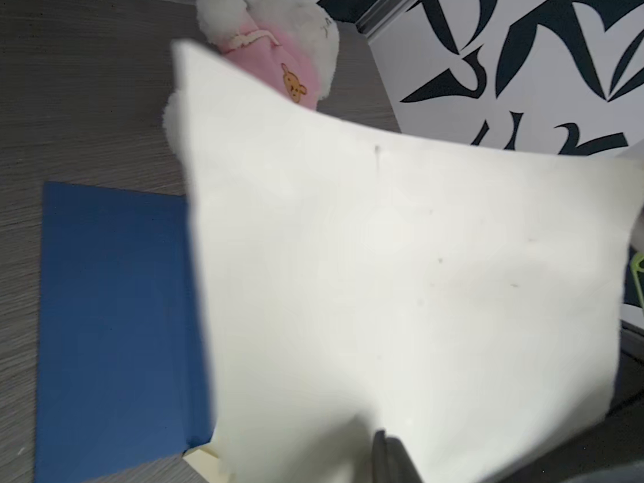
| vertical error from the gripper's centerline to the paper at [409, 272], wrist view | 4.0 centimeters up |
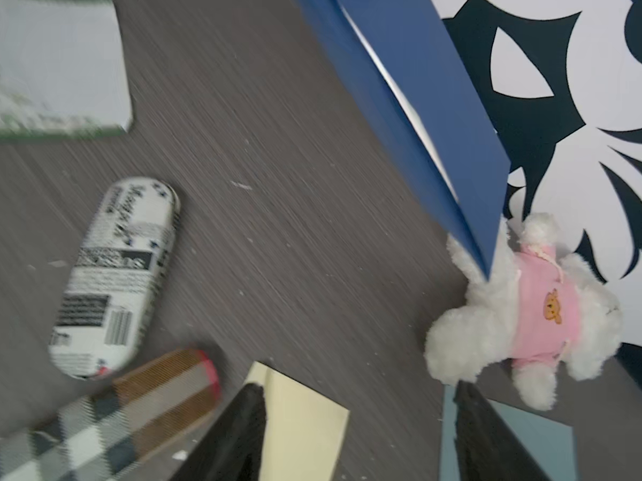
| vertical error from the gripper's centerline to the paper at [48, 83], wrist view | 2.3 centimeters up |
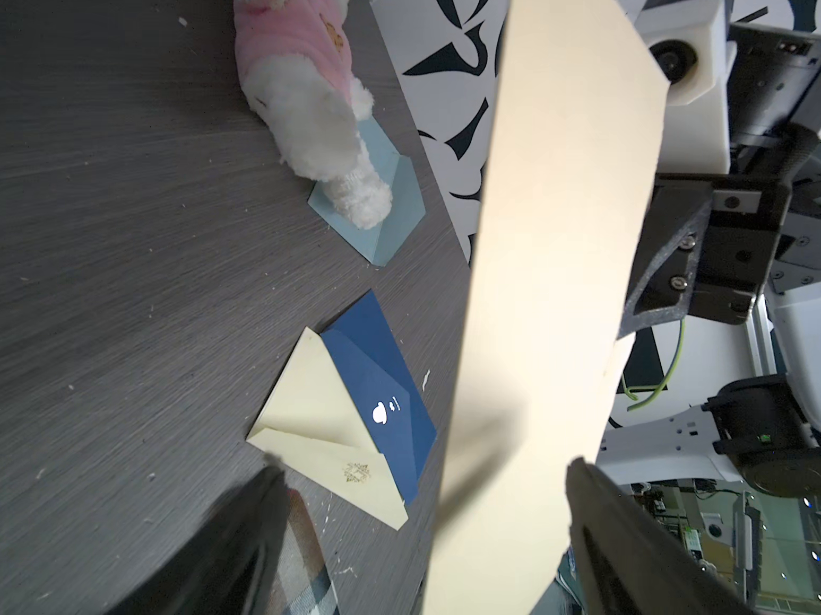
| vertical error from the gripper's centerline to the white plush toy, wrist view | 8.7 centimeters up |
